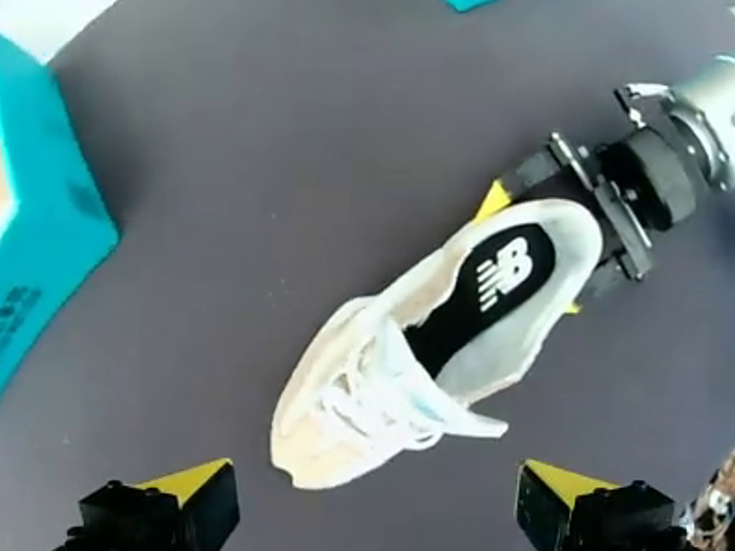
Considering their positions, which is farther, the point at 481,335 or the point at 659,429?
the point at 659,429

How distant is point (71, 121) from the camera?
1.098 ft

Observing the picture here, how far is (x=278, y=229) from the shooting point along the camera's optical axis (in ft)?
1.08

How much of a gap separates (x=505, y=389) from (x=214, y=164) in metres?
0.33

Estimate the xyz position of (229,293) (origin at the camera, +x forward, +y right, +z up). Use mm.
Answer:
(324, -118, -13)

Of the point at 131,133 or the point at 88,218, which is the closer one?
the point at 88,218

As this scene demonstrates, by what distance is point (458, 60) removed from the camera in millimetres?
344

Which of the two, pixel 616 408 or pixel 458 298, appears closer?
pixel 458 298

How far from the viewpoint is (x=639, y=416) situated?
31.9cm

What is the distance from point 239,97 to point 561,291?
0.33m

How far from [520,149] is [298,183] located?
20.5 cm

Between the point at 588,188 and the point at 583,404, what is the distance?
0.659 feet

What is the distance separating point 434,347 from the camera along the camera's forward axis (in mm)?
287

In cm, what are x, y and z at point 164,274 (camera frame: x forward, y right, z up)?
(32.5, -18.4, 0.5)

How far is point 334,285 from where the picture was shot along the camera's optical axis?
0.33 m

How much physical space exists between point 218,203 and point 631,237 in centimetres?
34.0

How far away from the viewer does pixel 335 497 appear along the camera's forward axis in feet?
1.02

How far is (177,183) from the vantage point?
1.086ft

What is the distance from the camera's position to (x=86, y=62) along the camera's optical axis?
0.34 metres

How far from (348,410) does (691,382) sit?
0.39m

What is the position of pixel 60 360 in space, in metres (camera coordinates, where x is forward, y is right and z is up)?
(0.316, -0.326, -0.078)
